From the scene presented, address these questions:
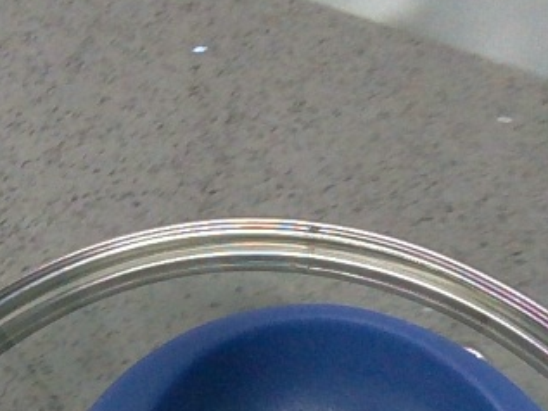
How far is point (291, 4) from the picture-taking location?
0.349m

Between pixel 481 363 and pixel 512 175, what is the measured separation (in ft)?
0.699

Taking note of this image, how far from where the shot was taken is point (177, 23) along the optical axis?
0.324 metres

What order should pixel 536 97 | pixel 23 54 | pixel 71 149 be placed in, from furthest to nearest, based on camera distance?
1. pixel 536 97
2. pixel 23 54
3. pixel 71 149

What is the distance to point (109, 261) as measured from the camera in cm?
14.4

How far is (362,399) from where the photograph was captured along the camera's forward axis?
8.9 cm

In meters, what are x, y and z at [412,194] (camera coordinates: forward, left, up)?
(0.272, -0.053, 0.004)

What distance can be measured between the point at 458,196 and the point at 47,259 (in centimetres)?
15.7

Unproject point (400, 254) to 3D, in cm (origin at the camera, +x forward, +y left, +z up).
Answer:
(15.3, -2.7, -1.1)

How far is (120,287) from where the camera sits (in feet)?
0.473

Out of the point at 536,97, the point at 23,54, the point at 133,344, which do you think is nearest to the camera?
the point at 133,344

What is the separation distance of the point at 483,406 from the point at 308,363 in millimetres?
22

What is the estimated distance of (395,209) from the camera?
0.867 ft

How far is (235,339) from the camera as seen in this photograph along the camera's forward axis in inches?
3.38

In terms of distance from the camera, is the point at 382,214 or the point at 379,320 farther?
the point at 382,214

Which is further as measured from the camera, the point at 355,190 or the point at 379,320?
the point at 355,190

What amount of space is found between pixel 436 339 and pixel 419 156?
204mm

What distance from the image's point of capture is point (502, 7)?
32.5 centimetres

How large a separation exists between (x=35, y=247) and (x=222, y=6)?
16.5cm

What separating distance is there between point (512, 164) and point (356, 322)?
223 millimetres

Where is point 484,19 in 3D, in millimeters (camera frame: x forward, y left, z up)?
(332, -95, 83)

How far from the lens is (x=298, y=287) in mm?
230

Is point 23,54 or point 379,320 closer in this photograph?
point 379,320
